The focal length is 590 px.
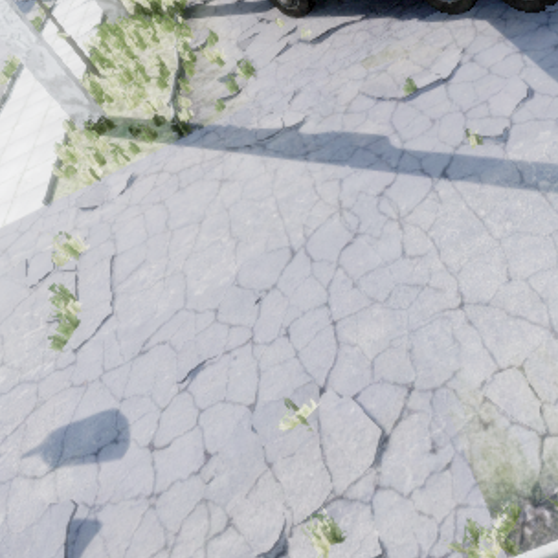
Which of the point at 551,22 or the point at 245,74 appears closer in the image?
the point at 551,22

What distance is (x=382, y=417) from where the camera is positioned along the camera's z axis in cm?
616

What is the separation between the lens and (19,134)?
16.0 m

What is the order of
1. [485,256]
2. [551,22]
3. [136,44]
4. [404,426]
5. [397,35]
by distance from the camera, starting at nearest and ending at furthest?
[404,426], [485,256], [551,22], [397,35], [136,44]

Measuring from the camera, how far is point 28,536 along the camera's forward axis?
7.40 m

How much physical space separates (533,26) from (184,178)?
6.66 m

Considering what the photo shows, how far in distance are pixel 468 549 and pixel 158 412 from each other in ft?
13.3

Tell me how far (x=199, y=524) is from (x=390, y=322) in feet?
8.95

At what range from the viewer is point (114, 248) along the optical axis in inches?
409

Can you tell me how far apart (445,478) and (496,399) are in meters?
0.83

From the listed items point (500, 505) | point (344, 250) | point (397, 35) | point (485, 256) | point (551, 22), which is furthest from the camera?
point (397, 35)

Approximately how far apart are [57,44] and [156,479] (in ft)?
58.4

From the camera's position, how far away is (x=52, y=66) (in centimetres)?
1293

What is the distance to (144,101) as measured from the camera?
1374 centimetres

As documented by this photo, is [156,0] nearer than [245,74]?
No

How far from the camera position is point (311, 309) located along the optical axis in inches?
294

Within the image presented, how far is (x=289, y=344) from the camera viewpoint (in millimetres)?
7318

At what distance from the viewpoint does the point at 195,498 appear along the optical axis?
22.1ft

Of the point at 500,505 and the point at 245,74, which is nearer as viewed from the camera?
the point at 500,505

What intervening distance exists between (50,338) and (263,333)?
3.40 meters

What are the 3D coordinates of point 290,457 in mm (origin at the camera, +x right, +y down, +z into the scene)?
(174, 1712, 6431)

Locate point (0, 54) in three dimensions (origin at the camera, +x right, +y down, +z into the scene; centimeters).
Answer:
(-1048, -869, 2271)

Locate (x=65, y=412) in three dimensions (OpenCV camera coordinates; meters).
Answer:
(-2.65, 1.57, 8.50)
